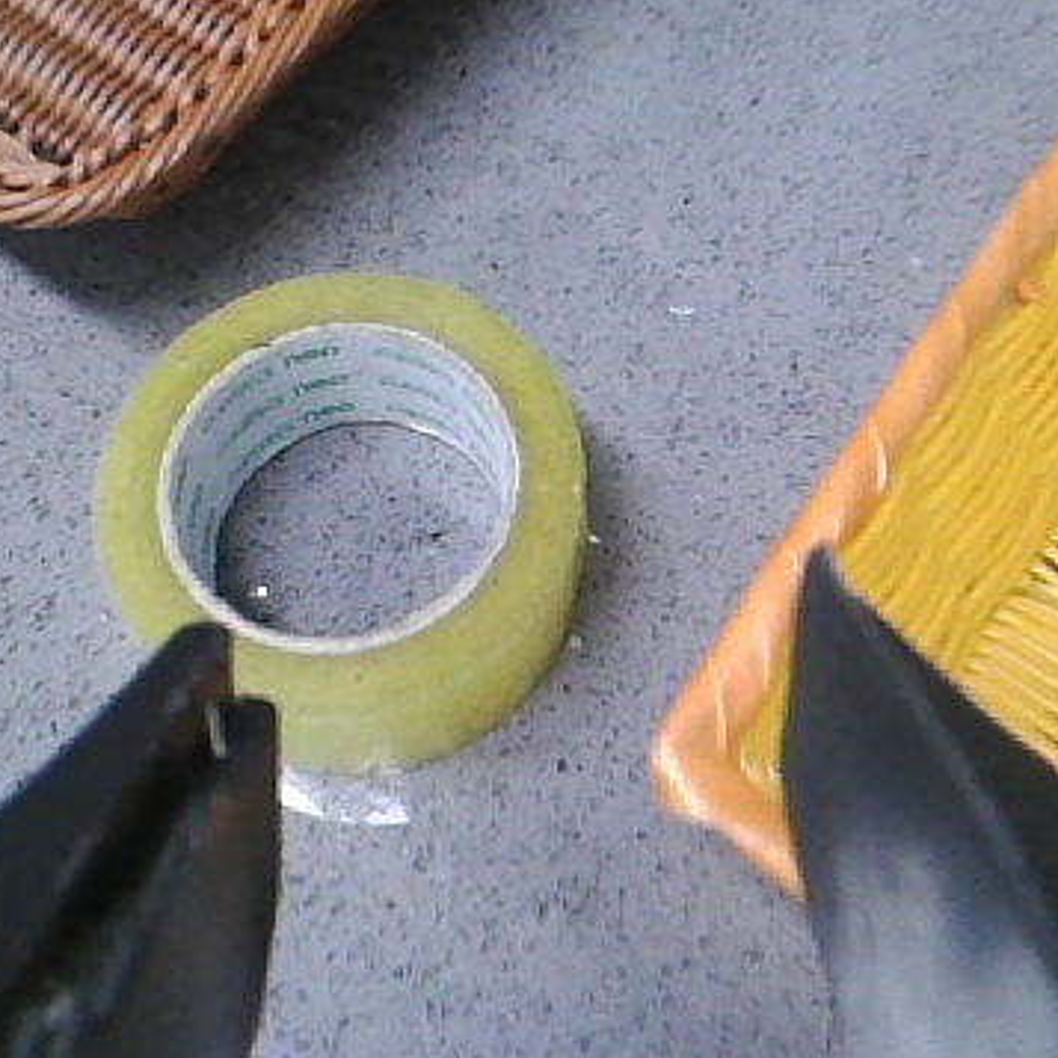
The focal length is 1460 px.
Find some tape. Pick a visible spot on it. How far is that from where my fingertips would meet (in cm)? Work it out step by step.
Where the fingertips would meet: pixel (529, 718), depth: about 11.7 cm
Tape: pixel (300, 360), depth: about 35.6 cm
Ahead = object depth - fingertip depth = 35.6 - 11.7 = 23.9 cm
Right of the fingertips: about -5.0 cm
Down from the fingertips: about -2.2 cm
Distance = sqrt(ahead^2 + right^2 + down^2) = sqrt(23.9^2 + (-5.0)^2 + (-2.2)^2) = 24.5 cm
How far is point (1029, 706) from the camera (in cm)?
32.9
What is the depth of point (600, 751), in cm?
34.2
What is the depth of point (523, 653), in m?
0.321
